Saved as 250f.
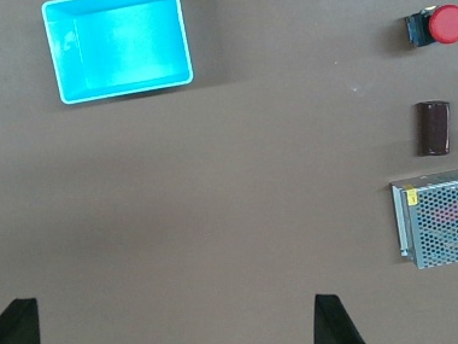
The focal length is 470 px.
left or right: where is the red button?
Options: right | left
right
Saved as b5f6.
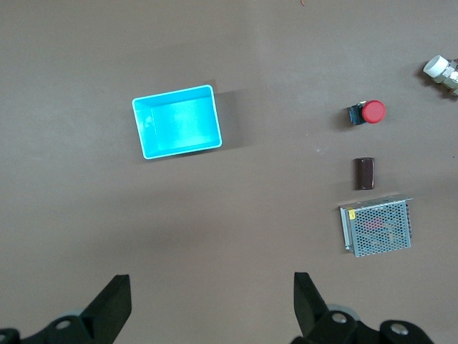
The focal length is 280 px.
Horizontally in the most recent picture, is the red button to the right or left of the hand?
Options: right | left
right
